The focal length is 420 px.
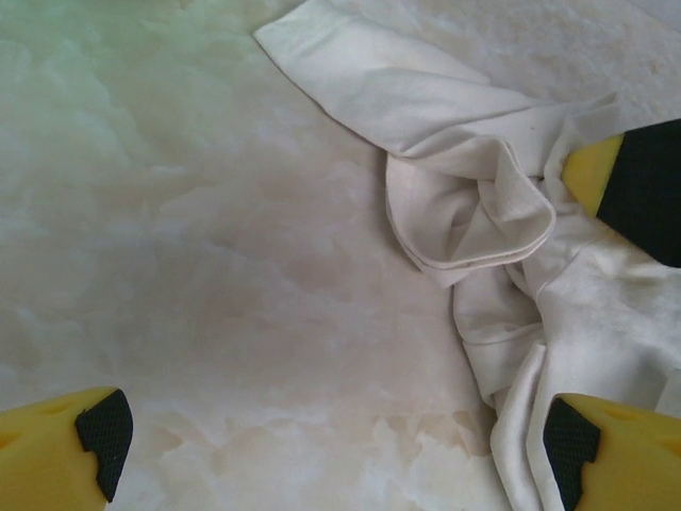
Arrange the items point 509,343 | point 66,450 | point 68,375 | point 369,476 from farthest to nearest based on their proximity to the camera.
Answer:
point 509,343
point 369,476
point 68,375
point 66,450

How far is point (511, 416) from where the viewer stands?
0.181 meters

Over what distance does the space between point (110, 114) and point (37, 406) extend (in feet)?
0.447

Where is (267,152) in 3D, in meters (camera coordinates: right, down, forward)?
(-0.032, -0.051, 0.201)

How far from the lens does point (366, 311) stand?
19.6 cm

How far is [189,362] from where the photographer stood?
15.9cm

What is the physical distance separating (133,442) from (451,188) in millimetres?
190

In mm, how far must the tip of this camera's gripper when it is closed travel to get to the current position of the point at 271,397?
81

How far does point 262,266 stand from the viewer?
0.599 feet

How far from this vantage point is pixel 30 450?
0.217 feet

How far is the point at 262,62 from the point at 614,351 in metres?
0.214

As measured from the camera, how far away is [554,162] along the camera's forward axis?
0.207 m

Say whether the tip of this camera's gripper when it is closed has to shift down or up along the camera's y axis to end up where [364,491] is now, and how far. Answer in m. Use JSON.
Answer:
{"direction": "down", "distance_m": 0.061}

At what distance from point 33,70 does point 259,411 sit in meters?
0.166

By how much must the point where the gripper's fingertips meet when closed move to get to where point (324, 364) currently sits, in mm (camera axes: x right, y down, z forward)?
(-5, 11, 86)

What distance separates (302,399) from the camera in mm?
172

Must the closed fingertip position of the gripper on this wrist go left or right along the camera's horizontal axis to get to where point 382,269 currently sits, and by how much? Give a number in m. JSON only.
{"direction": "right", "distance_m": 0.023}

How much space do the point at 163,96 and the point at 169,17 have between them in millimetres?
47

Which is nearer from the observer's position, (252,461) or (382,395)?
(252,461)

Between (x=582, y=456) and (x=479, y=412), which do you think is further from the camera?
(x=479, y=412)

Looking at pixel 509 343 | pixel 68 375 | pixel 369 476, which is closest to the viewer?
pixel 68 375

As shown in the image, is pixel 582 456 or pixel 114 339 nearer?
pixel 582 456

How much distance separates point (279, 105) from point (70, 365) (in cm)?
14.8

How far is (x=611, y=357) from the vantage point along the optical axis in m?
0.174

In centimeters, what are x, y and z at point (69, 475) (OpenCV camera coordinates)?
(-4.8, 4.0, 7.6)

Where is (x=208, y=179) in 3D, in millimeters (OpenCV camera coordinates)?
(-56, -35, 185)

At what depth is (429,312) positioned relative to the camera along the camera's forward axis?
8.26 inches
